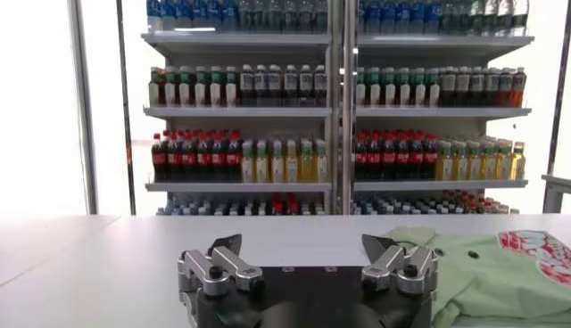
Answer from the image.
the spot at (182, 97) depth: 1.4 meters.
the spot at (6, 187) depth (from camera): 2.0 meters.
deeper object, the spot at (479, 230) vs the spot at (222, 194): The spot at (222, 194).
the spot at (291, 143) camera depth: 1.4 meters.
measured depth of the spot at (119, 124): 2.0 meters.
the spot at (451, 39) z distance from camera: 1.4 meters.
